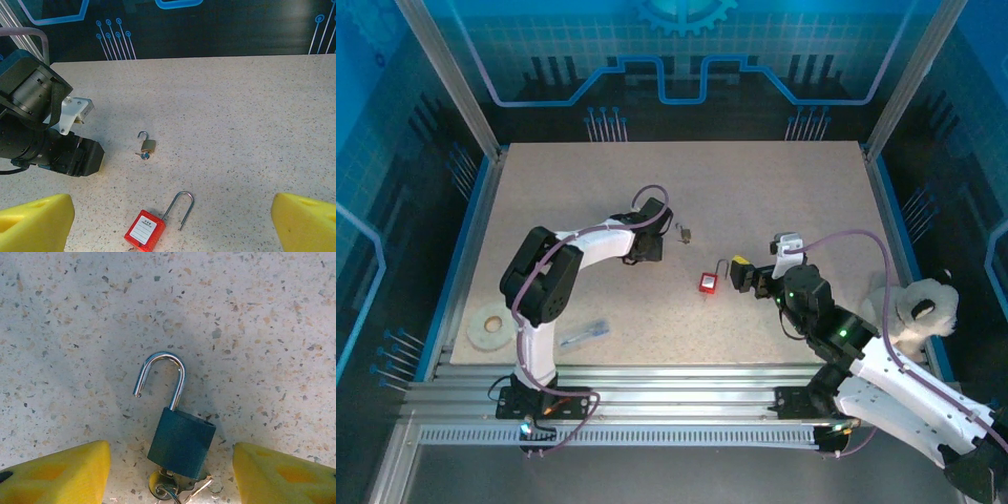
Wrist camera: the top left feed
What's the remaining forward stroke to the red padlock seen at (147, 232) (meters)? 0.116 meters from the fingertips.
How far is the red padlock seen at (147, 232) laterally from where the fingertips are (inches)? Something like 1.2 inches left.
